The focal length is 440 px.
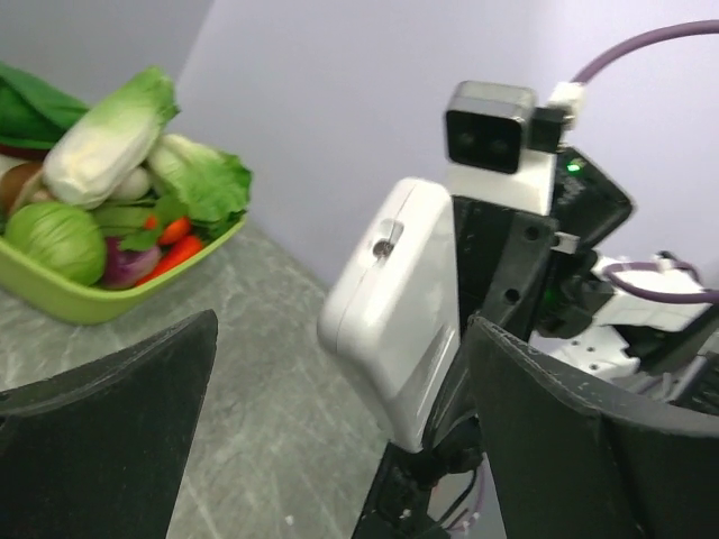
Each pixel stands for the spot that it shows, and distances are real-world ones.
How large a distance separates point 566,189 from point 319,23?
627 millimetres

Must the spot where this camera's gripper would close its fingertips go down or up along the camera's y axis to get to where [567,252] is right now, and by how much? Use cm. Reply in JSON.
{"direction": "up", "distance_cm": 2.8}

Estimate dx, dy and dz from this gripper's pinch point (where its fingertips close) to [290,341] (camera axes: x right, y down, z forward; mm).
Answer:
(-98, 89, 528)

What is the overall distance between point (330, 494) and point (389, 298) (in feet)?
1.63

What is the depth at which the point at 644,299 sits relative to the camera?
40.0cm

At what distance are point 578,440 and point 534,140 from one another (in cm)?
18.4

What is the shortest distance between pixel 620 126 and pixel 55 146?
774 mm

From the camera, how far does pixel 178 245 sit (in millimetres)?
615

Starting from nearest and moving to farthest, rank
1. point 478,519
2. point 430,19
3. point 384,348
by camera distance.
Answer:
point 384,348 < point 478,519 < point 430,19

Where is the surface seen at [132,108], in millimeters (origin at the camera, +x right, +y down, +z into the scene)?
(-294, -214, 567)

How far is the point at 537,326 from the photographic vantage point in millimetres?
335

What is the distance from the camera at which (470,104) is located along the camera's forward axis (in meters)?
0.22

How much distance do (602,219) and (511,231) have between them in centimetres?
9.8

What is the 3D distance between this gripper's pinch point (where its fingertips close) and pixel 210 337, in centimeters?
4.2

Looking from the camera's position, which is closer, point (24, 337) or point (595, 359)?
point (24, 337)

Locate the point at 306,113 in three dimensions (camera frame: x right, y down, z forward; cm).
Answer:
(-9.4, -28.9, 79.9)

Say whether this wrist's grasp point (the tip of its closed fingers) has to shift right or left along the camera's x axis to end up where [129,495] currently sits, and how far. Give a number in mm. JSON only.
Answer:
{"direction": "left", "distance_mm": 43}

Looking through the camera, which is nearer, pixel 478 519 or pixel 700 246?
pixel 478 519

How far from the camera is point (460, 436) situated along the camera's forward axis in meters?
0.53

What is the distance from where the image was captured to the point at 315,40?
75.5cm

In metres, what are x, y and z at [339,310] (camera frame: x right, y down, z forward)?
(-0.004, 0.009, 0.103)

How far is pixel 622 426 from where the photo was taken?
64 mm

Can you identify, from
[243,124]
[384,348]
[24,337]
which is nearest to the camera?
[384,348]

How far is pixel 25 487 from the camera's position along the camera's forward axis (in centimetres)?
6.4

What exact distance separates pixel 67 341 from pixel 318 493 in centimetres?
32.8

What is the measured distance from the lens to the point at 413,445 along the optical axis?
0.18m
